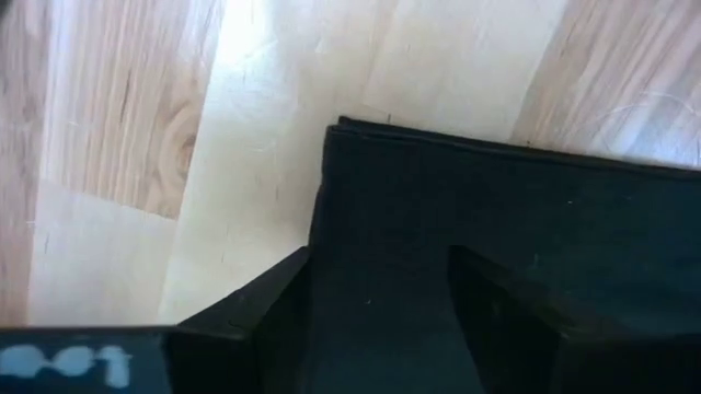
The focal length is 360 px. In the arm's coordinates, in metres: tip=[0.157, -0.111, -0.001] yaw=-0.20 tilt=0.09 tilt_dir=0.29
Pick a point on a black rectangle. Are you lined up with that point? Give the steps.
Black rectangle: at (383, 220)
Where the gripper would land: (380, 247)
Offset right in the picture: about 0.001 m
Offset up in the picture: about 0.009 m
Picture right, in the arm's axes = (cos(yaw), sin(yaw)) = (cos(-0.20), sin(-0.20)) = (0.980, -0.199)
Picture up, in the arm's axes = (-sin(yaw), cos(yaw)) = (0.199, 0.980)
Move = offset right * picture right + offset up * picture up = 0.001 * (0.980, -0.199) + 0.009 * (0.199, 0.980) = (0.003, 0.009) m
Goal = tip + move = (0.157, -0.111) + (0.003, 0.009) = (0.160, -0.102) m
Distance to move = sqrt(0.003^2 + 0.009^2) = 0.009 m
Lined up (within 0.02 m)? 0.009 < 0.02, so yes
